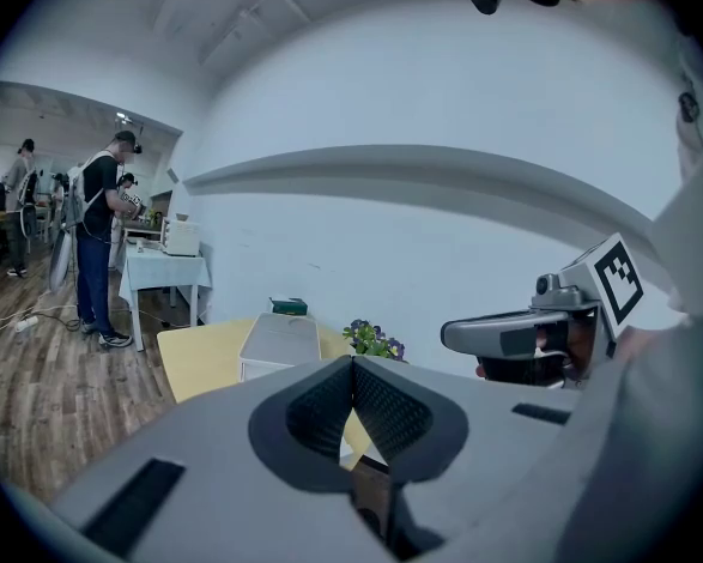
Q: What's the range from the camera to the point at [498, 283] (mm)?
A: roughly 518 mm
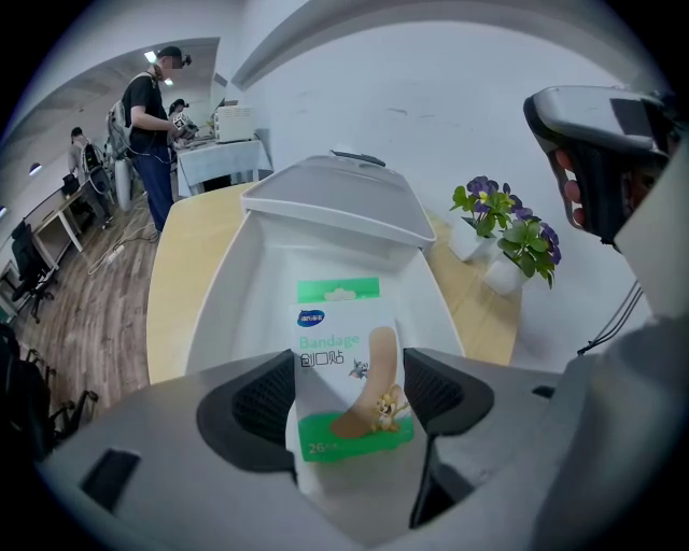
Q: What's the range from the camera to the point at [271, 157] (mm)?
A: roughly 1061 mm
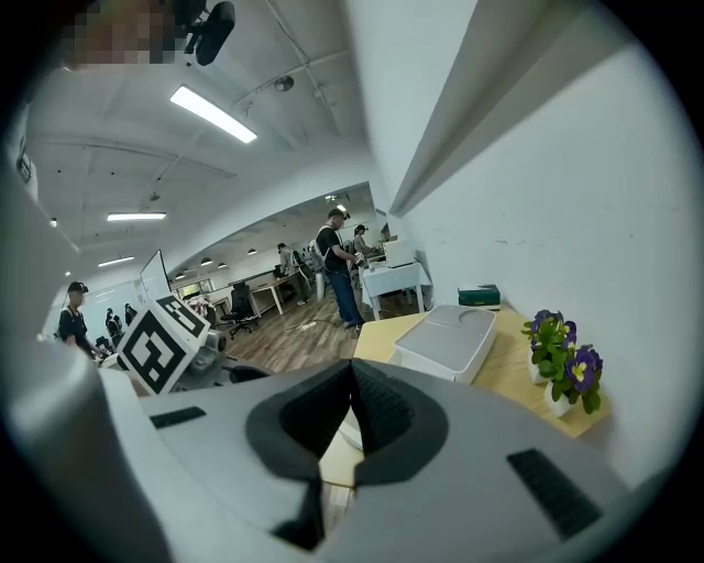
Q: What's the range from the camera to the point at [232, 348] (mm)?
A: roughly 2312 mm
